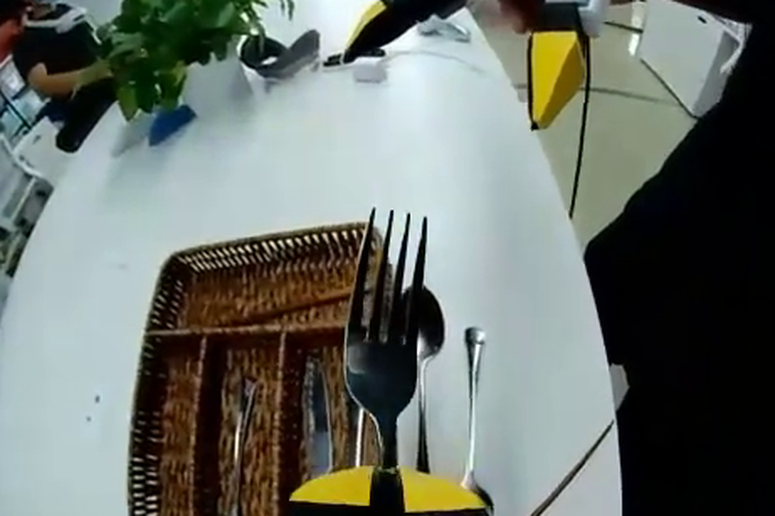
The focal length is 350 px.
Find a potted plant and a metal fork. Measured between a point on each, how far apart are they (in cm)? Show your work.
Potted plant: at (140, 41), depth: about 34.9 cm
Metal fork: at (379, 352), depth: about 13.1 cm
Offset across the image: about 58.7 cm
Depth offset = 34.9 - 13.1 = 21.8 cm
Total distance = sqrt(offset across the image^2 + depth offset^2) = sqrt(58.7^2 + 21.8^2) = 62.6 cm
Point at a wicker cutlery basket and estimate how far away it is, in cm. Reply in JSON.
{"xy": [247, 306], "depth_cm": 34.8}
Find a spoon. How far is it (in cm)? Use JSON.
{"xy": [476, 338], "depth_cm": 30.9}
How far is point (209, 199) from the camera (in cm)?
44.7
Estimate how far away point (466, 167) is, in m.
0.400
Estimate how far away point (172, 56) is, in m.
0.399
